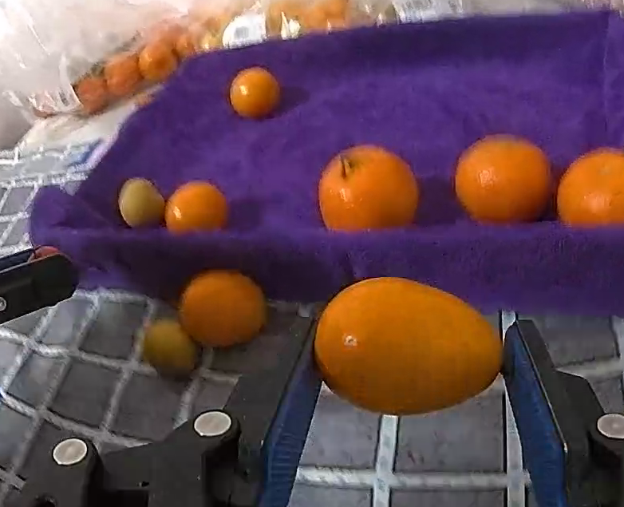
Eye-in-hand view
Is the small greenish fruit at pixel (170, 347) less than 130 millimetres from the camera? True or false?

False

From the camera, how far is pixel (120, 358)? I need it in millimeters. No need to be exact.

Estimated at 226 millimetres.

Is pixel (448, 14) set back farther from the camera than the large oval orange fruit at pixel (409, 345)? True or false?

True

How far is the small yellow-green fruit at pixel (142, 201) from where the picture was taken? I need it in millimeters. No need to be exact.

Close to 273 millimetres.

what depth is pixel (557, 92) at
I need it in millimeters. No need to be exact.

I'd say 256 millimetres.

